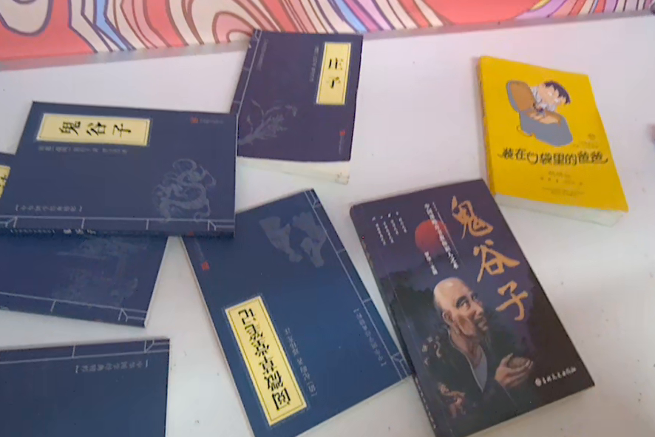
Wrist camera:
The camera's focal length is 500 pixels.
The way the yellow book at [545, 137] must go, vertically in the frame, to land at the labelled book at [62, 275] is down.
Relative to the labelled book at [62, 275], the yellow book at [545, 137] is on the right in the image.
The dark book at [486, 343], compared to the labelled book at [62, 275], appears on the right side in the image.
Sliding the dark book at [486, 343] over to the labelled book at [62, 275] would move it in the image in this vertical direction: up.
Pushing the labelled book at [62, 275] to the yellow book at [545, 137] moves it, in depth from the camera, farther
